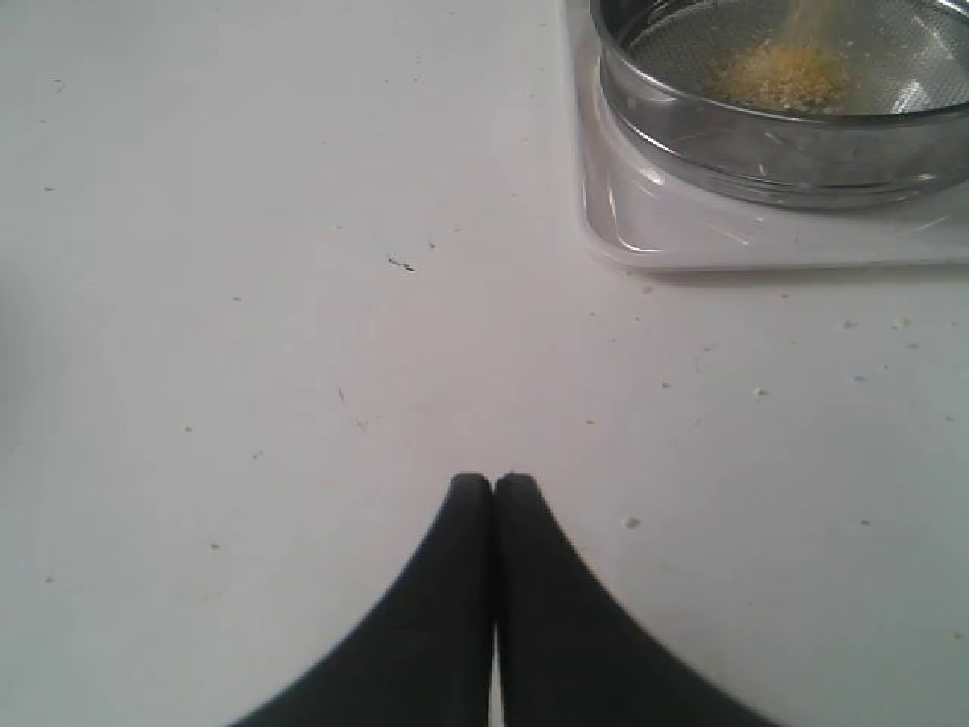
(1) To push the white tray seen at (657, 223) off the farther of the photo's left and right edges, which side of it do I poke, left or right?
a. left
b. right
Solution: b.
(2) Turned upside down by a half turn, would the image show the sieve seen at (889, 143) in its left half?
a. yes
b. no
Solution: a.
